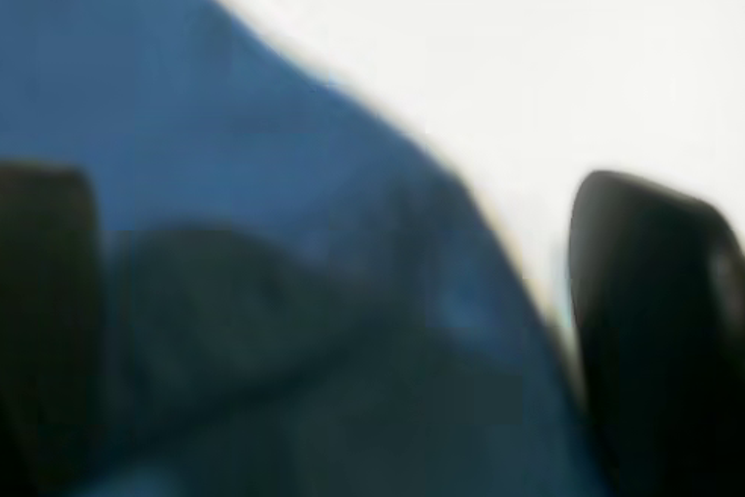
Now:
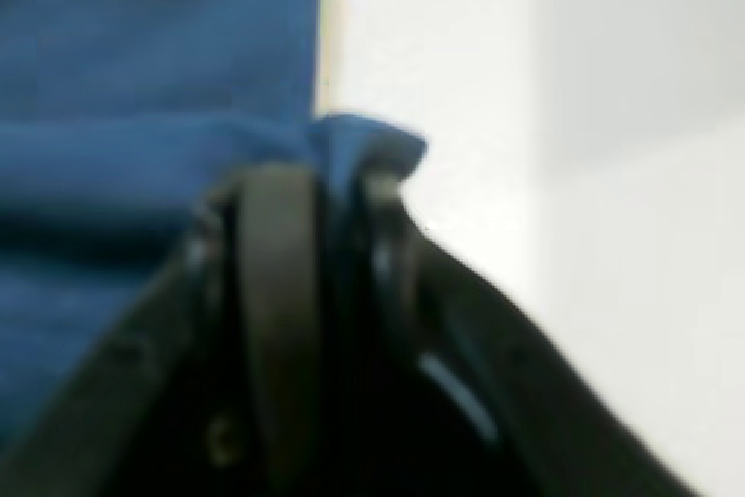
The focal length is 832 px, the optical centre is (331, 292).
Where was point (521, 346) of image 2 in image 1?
on the gripper
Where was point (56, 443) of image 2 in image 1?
on the gripper
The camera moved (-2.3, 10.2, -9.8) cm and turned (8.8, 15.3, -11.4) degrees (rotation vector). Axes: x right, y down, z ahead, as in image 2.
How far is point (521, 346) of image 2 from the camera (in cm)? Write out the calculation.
Same point in image 1: it moves with the camera, so can't triangulate
Estimated depth ≈ 8.3 cm
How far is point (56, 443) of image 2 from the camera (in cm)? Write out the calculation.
Same point in image 1: it moves with the camera, so can't triangulate
Estimated depth ≈ 7.2 cm
